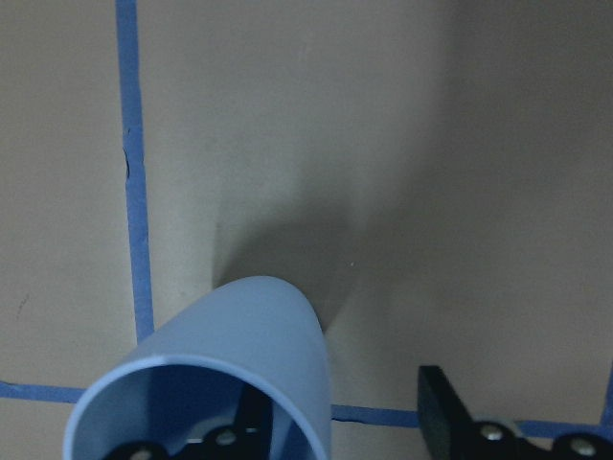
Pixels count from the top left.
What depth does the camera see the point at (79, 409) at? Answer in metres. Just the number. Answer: 0.142
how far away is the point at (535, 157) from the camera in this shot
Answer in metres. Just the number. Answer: 0.211
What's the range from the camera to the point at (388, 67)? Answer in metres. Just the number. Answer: 0.205
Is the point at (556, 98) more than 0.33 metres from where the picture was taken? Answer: no
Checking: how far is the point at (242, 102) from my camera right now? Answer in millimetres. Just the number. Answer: 216
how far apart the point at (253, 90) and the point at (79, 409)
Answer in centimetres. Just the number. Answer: 15.0
